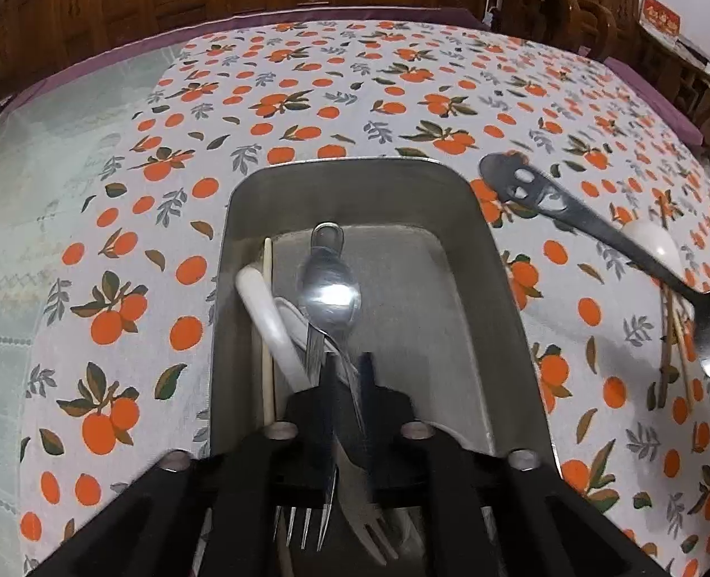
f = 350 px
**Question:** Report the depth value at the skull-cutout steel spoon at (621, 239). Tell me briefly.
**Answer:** The depth is 10.0 centimeters.

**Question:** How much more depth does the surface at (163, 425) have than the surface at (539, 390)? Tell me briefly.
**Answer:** The surface at (163, 425) is 3.5 centimeters farther back.

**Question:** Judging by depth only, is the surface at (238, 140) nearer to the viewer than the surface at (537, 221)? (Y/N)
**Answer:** N

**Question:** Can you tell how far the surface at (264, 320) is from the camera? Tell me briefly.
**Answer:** Somewhere near 15.4 centimeters.

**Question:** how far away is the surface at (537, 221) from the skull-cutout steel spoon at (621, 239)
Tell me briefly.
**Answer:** That's roughly 13.8 centimeters.

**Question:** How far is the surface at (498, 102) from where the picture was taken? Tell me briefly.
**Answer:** Roughly 31.9 centimeters.

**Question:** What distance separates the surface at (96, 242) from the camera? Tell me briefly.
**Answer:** Approximately 20.9 centimeters.

